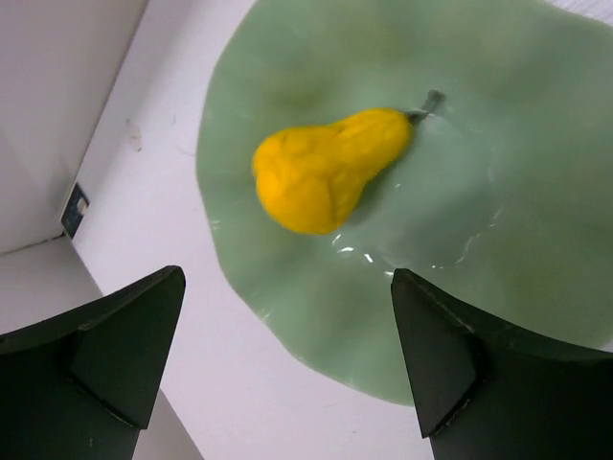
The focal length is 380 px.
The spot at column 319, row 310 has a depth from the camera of 0.257 m.
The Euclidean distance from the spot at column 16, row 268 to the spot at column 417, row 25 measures 0.630 m.
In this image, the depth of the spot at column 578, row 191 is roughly 0.181 m.
